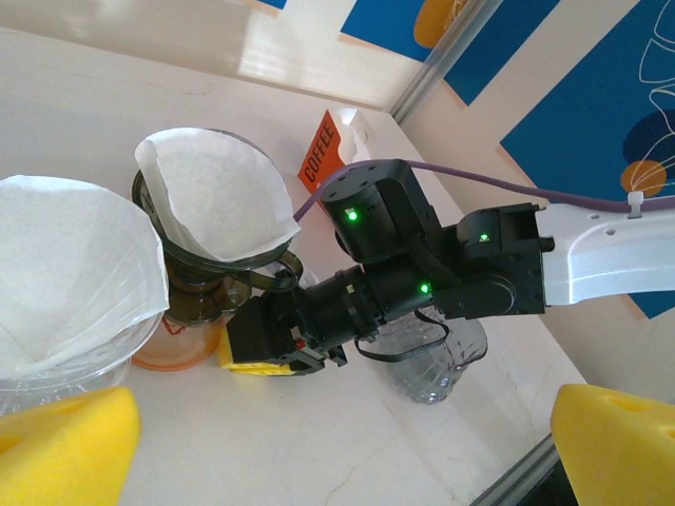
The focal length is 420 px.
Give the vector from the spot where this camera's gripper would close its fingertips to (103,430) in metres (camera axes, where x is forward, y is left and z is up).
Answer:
(-0.012, 0.048, 0.000)

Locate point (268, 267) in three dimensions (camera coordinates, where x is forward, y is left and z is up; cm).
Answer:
(30.5, 5.1, -1.1)

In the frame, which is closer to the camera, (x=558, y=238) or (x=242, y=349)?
(x=558, y=238)

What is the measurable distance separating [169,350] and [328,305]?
14.7cm

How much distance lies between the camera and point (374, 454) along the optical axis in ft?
1.333

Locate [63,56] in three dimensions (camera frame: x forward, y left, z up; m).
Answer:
(0.523, 0.349, 0.250)

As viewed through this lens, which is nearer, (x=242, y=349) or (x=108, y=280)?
(x=108, y=280)

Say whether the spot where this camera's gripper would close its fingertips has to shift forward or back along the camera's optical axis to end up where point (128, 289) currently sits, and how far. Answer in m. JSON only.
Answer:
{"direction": "forward", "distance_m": 0.119}

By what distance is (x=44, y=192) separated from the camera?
0.639ft

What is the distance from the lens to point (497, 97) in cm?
84.4

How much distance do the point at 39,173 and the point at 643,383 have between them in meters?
0.911

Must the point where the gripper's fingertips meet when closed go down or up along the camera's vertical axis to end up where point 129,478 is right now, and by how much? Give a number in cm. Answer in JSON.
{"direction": "down", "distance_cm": 12.6}

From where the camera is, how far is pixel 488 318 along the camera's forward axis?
25.97 inches

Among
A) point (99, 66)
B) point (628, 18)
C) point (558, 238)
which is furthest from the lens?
point (628, 18)

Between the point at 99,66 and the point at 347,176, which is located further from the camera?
the point at 99,66

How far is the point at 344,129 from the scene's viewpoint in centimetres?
54.3

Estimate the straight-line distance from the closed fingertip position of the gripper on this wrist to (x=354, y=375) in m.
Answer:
0.372

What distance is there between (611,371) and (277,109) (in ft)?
2.448

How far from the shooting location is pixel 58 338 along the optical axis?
0.721 feet

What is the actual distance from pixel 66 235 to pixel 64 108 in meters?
0.355

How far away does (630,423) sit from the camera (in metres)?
0.071

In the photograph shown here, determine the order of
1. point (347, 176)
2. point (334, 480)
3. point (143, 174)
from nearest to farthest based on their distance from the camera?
1. point (143, 174)
2. point (347, 176)
3. point (334, 480)

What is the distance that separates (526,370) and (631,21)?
59.5 cm

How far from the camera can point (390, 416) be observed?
44.4 cm

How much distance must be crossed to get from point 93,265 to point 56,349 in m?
0.049

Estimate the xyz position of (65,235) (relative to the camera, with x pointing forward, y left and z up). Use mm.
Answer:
(208, 138, 9)

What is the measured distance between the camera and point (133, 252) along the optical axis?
8.48 inches
